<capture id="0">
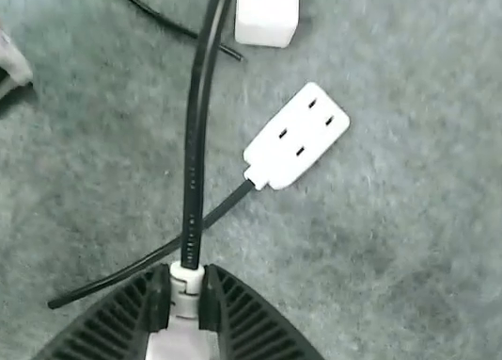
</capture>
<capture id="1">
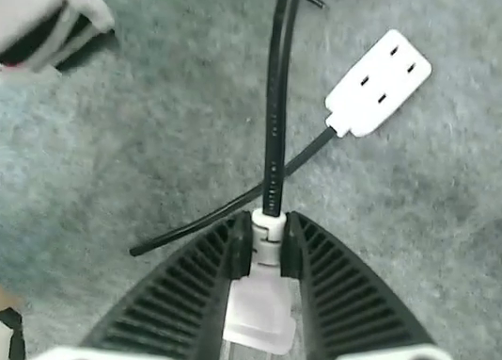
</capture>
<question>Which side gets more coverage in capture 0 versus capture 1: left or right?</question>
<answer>right</answer>
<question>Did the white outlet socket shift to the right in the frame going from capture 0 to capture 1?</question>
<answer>yes</answer>
